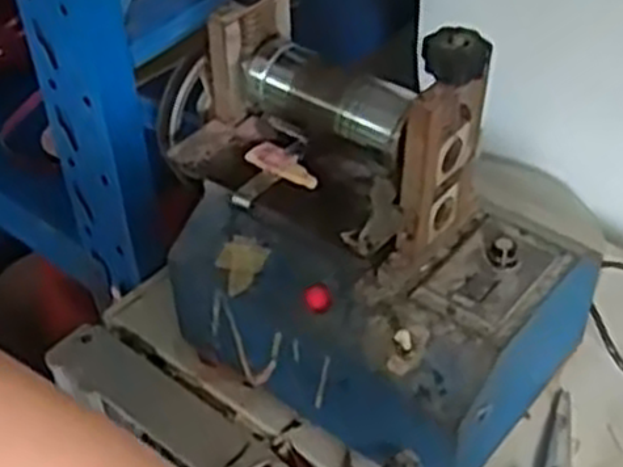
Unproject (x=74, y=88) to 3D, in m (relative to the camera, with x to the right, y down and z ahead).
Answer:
(-0.174, -0.107, 0.720)

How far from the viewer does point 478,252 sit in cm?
63.8

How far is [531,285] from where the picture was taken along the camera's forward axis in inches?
24.28

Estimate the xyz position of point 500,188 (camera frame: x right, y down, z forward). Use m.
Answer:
(0.175, -0.042, 0.905)

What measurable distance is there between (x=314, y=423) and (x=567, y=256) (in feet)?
0.687

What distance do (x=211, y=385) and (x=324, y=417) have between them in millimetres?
106

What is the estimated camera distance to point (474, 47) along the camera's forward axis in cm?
53.9

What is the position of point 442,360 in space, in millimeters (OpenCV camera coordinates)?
(80, 77, 592)

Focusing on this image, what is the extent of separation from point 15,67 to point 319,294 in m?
0.515

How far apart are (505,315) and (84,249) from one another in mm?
400

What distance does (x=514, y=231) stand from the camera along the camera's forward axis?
0.657 m

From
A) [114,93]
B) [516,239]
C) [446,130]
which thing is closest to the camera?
[446,130]

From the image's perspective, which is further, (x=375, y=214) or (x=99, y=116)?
(x=99, y=116)

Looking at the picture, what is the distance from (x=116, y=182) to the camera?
775mm

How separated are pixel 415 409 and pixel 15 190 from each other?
0.499 m

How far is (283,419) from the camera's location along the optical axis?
710 millimetres

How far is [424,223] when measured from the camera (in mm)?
610

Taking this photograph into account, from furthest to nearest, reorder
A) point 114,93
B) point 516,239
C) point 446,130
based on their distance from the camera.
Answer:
point 114,93 → point 516,239 → point 446,130

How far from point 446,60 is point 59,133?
13.79 inches

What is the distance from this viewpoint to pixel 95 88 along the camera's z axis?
72.1 cm

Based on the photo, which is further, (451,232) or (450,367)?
(451,232)

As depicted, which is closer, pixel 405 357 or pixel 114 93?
pixel 405 357

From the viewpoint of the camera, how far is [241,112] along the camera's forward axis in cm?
66.2
